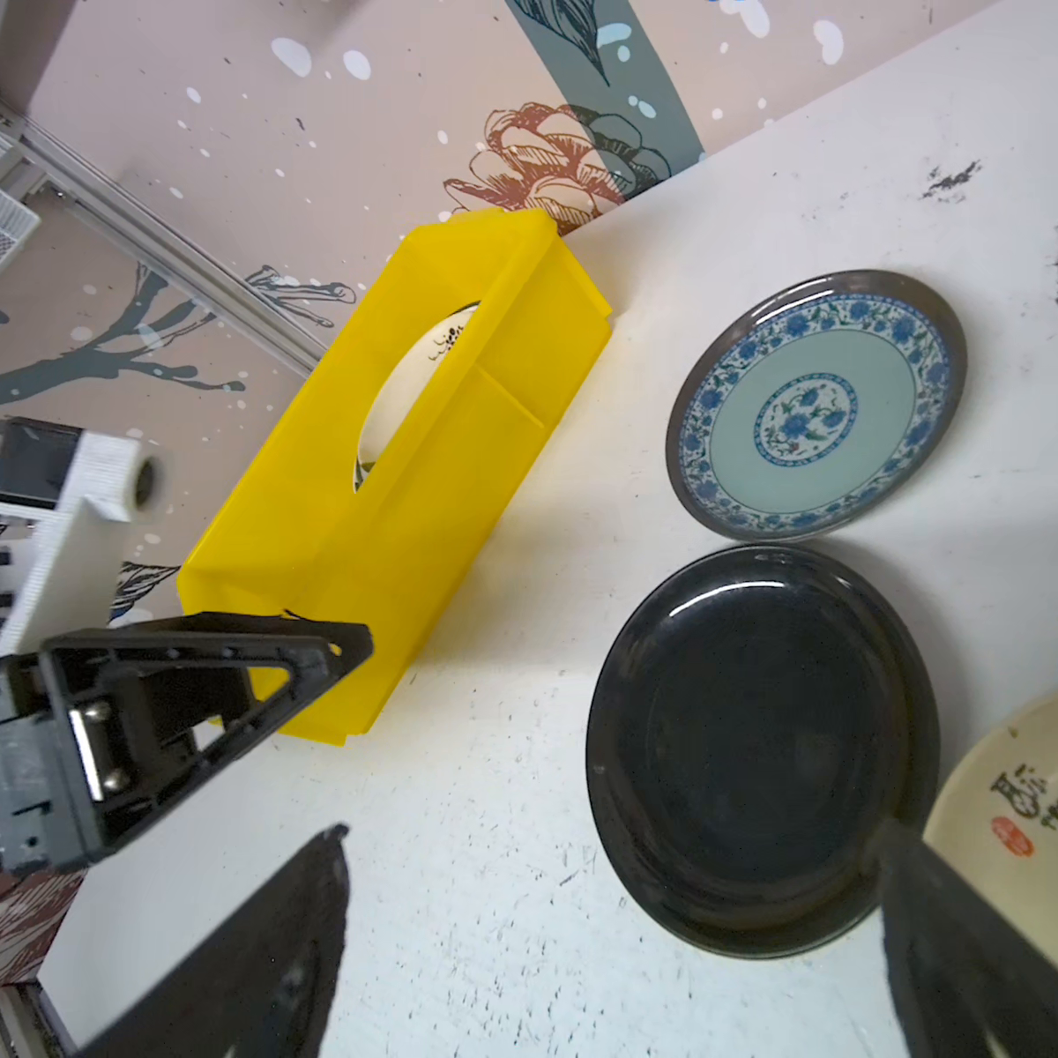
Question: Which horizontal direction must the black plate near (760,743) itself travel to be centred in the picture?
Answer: left

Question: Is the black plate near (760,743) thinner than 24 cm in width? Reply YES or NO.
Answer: YES

